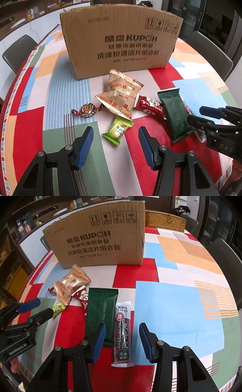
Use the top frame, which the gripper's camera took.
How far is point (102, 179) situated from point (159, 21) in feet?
0.903

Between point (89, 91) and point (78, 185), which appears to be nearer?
point (78, 185)

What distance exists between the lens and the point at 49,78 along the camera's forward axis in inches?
8.52

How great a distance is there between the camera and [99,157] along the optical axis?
12.7 centimetres

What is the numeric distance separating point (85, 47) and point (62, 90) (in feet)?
0.349

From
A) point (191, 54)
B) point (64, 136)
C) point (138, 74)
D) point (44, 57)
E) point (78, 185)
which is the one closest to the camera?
point (78, 185)

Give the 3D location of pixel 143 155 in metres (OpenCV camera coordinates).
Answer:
(0.035, 0.087, 0.132)

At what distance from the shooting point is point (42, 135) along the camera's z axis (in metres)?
0.133

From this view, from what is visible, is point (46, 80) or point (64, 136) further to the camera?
point (46, 80)

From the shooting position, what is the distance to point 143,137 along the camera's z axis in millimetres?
92

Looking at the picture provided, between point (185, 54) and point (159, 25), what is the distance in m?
0.290

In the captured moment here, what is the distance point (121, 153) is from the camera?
13.3cm

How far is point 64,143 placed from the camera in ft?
0.438

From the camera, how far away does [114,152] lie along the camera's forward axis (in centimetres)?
13.4

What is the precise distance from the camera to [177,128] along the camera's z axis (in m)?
0.141

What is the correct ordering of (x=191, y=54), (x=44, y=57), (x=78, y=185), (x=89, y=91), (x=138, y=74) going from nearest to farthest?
(x=78, y=185), (x=89, y=91), (x=138, y=74), (x=44, y=57), (x=191, y=54)

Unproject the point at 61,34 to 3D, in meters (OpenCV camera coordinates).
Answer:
(-0.339, -0.379, 0.433)

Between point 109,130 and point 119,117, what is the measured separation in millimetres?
27

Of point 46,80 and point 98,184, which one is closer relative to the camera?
point 98,184

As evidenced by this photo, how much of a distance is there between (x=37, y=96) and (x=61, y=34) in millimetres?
507

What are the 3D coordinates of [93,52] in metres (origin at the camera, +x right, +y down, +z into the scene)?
(-0.049, -0.084, 0.164)

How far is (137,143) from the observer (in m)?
0.143

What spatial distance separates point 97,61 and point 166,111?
0.155 metres
